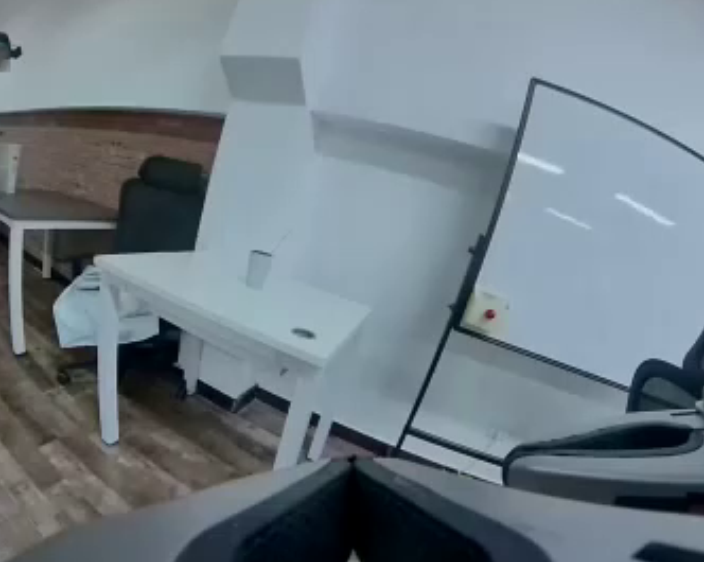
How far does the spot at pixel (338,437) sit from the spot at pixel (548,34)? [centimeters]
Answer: 205.1 centimeters
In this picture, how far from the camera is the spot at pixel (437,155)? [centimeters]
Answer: 131.4 centimeters
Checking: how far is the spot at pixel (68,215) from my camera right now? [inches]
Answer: 56.9 inches
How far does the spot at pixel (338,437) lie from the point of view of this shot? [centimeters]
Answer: 149.9 centimeters
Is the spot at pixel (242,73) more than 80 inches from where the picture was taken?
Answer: No
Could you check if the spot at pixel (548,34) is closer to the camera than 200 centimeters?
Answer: Yes
